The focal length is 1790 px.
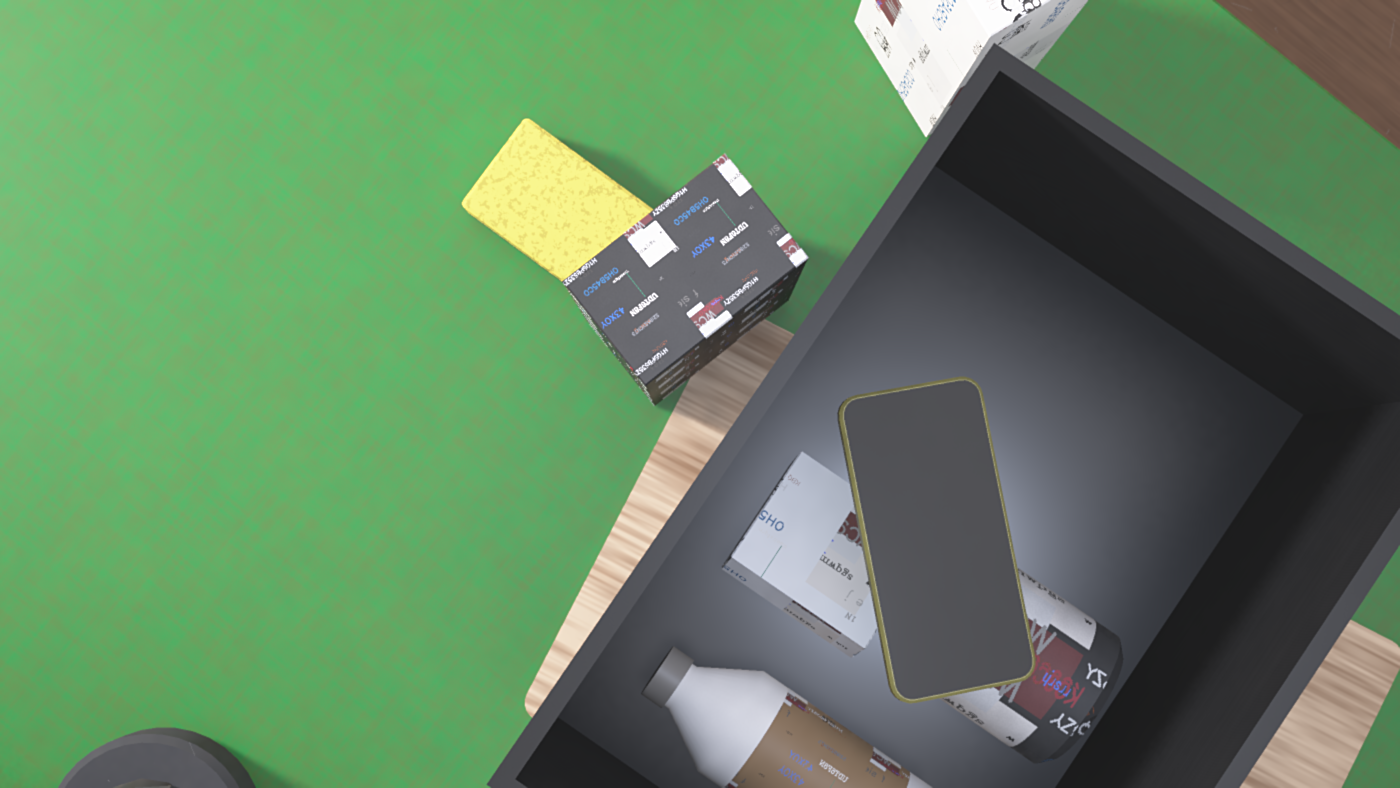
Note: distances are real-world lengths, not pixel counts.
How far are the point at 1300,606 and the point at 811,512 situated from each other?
0.255m

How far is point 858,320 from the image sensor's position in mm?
975

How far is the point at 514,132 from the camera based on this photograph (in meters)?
0.956

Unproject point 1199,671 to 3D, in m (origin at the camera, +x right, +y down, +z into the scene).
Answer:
(0.240, 0.133, 0.860)

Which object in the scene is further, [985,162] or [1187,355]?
[1187,355]

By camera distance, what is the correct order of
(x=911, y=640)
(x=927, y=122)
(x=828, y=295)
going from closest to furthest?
(x=828, y=295) < (x=911, y=640) < (x=927, y=122)

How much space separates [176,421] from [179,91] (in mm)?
182

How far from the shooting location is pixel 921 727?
0.963m

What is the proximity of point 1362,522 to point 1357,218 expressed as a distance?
260 mm

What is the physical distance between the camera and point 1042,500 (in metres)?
0.970

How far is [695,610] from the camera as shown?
0.966m

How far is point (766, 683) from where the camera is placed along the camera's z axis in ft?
3.016

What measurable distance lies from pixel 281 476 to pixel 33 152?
0.740 feet

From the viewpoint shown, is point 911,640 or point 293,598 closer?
point 911,640

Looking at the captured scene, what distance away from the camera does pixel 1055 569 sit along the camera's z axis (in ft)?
3.175

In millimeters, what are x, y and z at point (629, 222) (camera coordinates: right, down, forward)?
(-38, -91, 952)

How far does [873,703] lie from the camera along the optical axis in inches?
37.94
